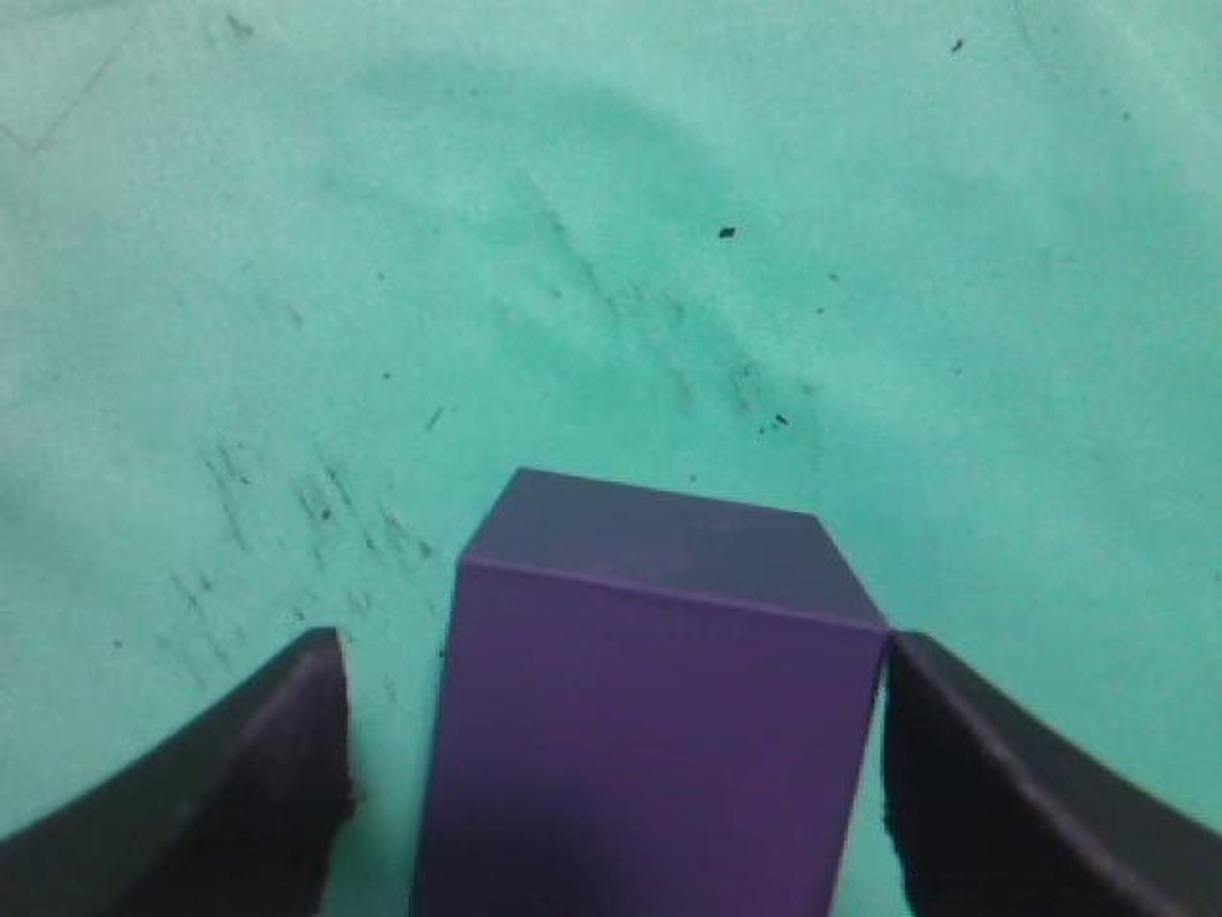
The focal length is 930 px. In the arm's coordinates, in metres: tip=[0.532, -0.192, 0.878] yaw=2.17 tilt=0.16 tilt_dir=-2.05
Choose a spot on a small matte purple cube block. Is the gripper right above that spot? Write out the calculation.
Small matte purple cube block: at (650, 726)
Where the gripper would land: (606, 621)
Gap right in the picture ≈ 0.006 m
Gap up in the picture ≈ -0.013 m
Picture right, in the arm's axes = (cos(yaw), sin(yaw)) = (cos(2.17), sin(2.17)) = (-0.564, 0.826)
Picture up, in the arm's axes = (-sin(yaw), cos(yaw)) = (-0.826, -0.564)
Move = gap right × picture right + gap up × picture up = 0.006 × (-0.564, 0.826) + (-0.013) × (-0.826, -0.564) = (0.007, 0.012) m
New position = tip + move = (0.532, -0.192) + (0.007, 0.012) = (0.539, -0.180) m
Length of the move = √(0.007² + 0.012²) = 0.014 m
Lined up (within 0.02 m)? 0.014 < 0.02, so yes
